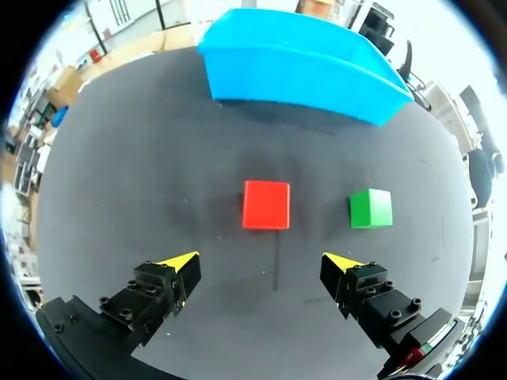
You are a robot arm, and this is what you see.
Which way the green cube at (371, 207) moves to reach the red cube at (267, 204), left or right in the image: left.
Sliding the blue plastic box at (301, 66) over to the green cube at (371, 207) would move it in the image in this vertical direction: down.
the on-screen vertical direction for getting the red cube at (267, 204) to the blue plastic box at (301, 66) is up
